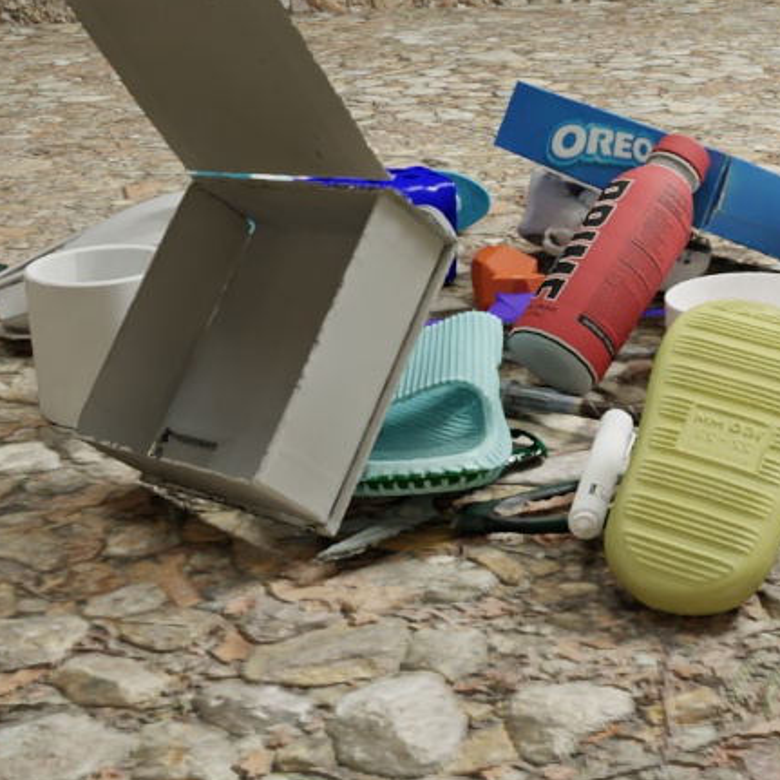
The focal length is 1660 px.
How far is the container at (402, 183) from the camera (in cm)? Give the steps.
Edge pixels: (310, 176), (453, 280)
True span across the view ≈ 13.2 cm
Apparent span = √((453 - 310)² + (280 - 176)²) = 177 px
Distance from the camera = focal length · true span / apparent span = 1660 · 13.2 / 177 = 123.8 cm
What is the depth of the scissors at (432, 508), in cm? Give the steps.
Edge pixels: (315, 555), (570, 521)
True span across the view ≈ 12.8 cm
Apparent span = √((570 - 315)² + (555 - 521)²) = 257 px
Distance from the camera = focal length · true span / apparent span = 1660 · 12.8 / 257 = 82.7 cm
